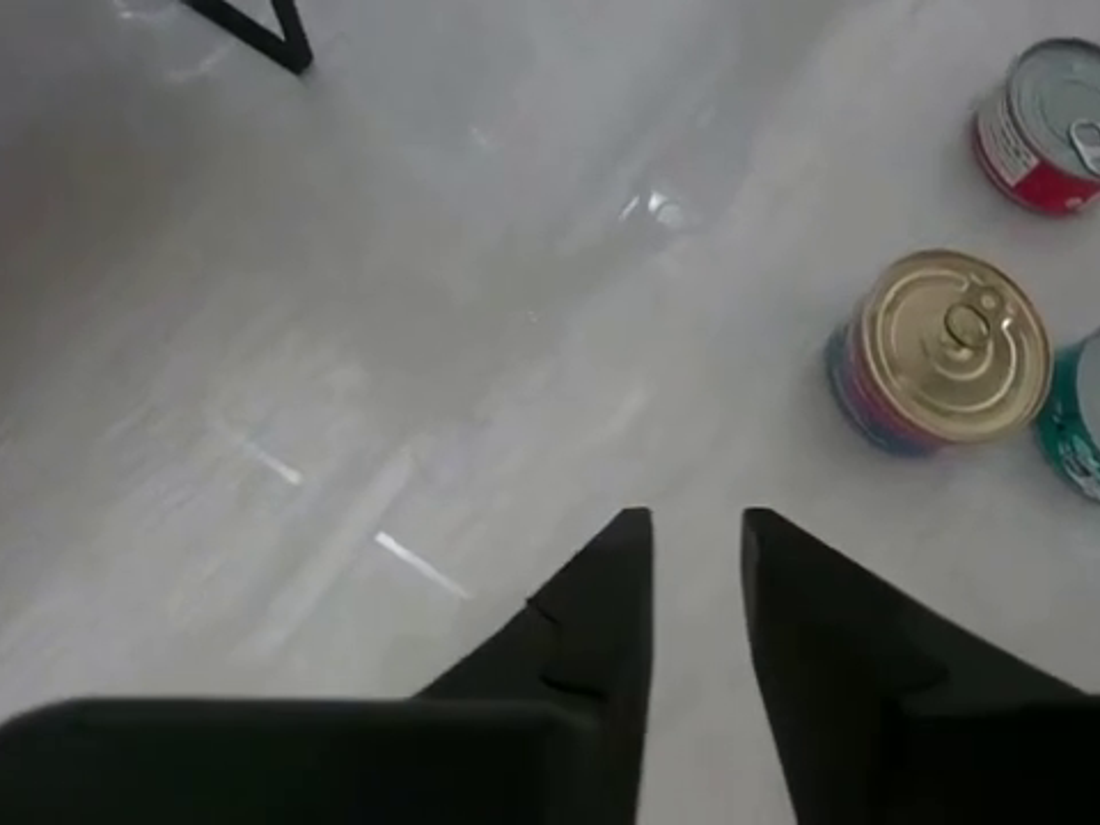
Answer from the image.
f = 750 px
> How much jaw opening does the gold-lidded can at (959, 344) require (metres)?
0.087 m.
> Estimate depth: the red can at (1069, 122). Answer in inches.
14.7 in.
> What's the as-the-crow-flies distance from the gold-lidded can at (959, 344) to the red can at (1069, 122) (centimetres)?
15.5 cm.
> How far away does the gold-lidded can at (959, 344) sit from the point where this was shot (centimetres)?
31.8 cm.
